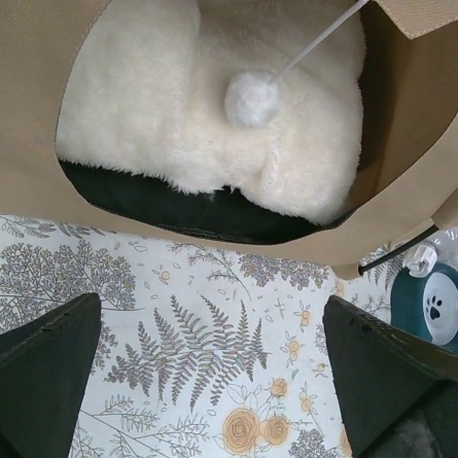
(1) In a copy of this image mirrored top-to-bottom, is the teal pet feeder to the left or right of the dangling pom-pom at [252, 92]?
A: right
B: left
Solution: A
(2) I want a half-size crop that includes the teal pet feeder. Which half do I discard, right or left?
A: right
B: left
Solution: B
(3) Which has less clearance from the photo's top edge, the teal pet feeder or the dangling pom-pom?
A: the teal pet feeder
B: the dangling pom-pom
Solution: B
